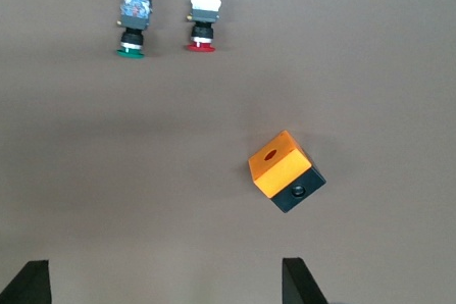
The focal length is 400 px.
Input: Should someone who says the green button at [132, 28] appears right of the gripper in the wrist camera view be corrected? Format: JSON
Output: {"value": "yes"}
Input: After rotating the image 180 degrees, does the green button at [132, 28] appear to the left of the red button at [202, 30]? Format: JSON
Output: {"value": "no"}
